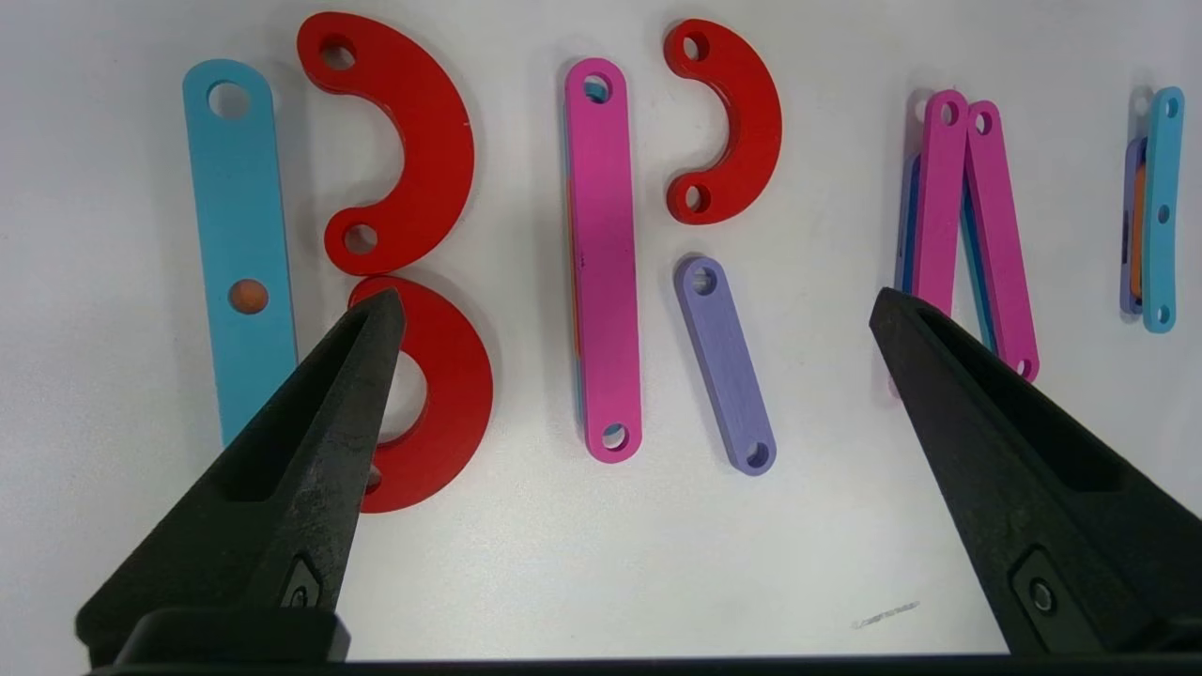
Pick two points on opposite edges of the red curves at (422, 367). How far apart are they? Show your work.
Real size ~ 6.5 cm
Edge pixels: (417, 284), (430, 495)
Size in pixels = sqrt((430 - 417)**2 + (495 - 284)**2) = 211 px
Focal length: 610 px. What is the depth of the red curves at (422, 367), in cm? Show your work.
Distance from the camera = focal length * real size / size in pixels = 610 * 6.5 / 211 = 18.8 cm
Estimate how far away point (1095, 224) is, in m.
0.30
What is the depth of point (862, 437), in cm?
25.8
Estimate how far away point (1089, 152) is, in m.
0.29
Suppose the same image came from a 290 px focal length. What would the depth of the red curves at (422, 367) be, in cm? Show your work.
Distance from the camera = focal length * real size / size in pixels = 290 * 6.5 / 211 = 8.9 cm
